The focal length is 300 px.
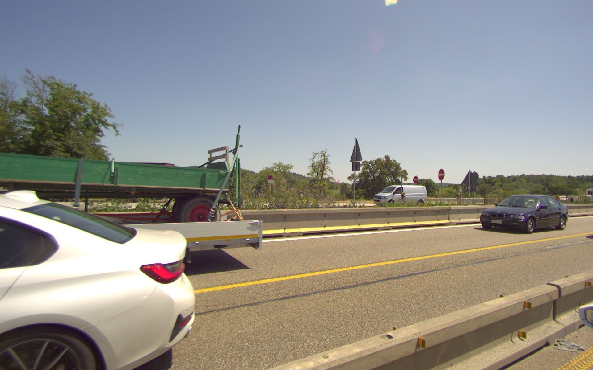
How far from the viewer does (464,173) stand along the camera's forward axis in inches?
840

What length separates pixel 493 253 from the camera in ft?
23.5

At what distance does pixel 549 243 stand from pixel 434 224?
14.2 ft

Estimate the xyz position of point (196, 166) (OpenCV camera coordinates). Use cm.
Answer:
(-182, -36, 539)

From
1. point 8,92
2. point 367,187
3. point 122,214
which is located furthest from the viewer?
point 367,187

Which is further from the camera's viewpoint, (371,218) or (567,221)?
(567,221)

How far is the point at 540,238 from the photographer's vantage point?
9.47 metres

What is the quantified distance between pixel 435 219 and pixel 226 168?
10.5m

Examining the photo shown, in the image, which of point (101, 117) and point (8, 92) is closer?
point (8, 92)

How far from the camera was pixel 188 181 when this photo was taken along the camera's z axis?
5.29m

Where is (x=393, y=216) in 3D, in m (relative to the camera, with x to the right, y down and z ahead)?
(3.72, 1.10, 11.91)

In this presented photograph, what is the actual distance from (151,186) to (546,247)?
31.6 ft

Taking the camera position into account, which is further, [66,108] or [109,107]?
[109,107]

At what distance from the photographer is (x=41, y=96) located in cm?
3470

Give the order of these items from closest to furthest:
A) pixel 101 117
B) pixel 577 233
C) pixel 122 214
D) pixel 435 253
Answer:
1. pixel 122 214
2. pixel 435 253
3. pixel 577 233
4. pixel 101 117

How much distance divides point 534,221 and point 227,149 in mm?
12075

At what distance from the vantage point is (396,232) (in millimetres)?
10240

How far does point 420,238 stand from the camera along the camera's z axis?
29.9 feet

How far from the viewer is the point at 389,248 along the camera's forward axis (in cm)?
756

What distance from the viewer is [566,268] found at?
19.5 ft

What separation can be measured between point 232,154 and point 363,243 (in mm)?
4234

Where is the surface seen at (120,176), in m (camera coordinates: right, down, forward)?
(-2.83, -0.16, 4.82)

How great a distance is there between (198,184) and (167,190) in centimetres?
62
